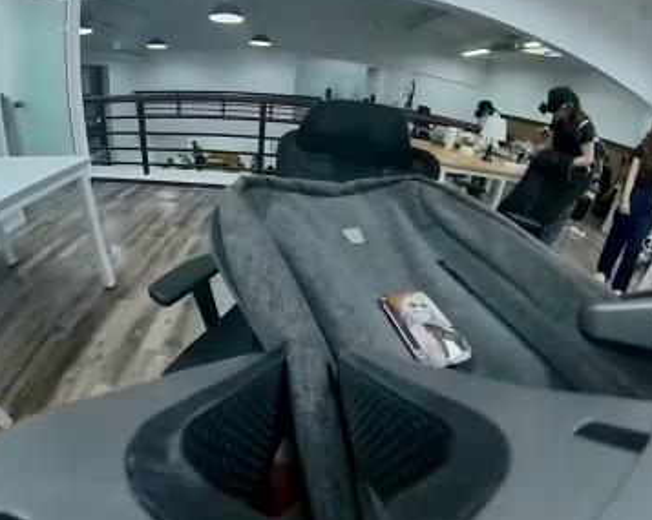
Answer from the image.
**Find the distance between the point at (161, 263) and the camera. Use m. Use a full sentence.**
The range from the camera to the point at (161, 263) is 1.57 metres.

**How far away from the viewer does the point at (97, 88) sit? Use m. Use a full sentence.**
The camera sees the point at (97, 88) at a depth of 3.67 metres.

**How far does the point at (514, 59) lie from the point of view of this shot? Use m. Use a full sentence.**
The depth of the point at (514, 59) is 3.90 metres.

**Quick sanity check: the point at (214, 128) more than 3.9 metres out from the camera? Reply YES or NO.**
NO

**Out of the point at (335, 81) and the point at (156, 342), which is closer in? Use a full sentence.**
In this photo, of the point at (335, 81) and the point at (156, 342), the one closer to the camera is the point at (156, 342).

